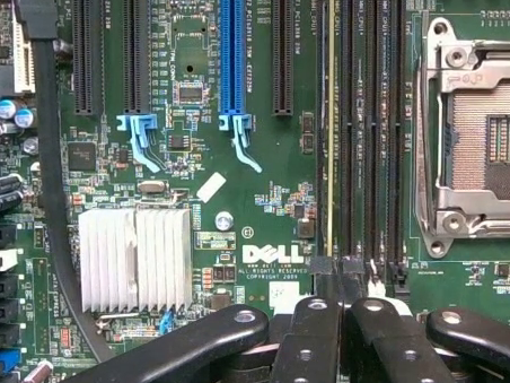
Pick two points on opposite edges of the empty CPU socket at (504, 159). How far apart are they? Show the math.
Actual size ≈ 8.4 cm
Edges: (504, 42), (504, 237)
Size in the image = 237 − 42 = 195 px
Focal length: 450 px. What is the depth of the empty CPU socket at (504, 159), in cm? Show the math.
Distance from the camera = focal length × actual size / size in the image = 450 × 8.4 / 195 = 19.4 cm
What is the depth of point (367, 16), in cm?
18.9
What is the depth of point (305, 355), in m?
0.085
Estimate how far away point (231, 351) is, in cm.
9.3
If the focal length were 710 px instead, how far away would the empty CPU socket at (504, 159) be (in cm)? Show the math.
Distance from the camera = focal length × actual size / size in the image = 710 × 8.4 / 195 = 30.6 cm
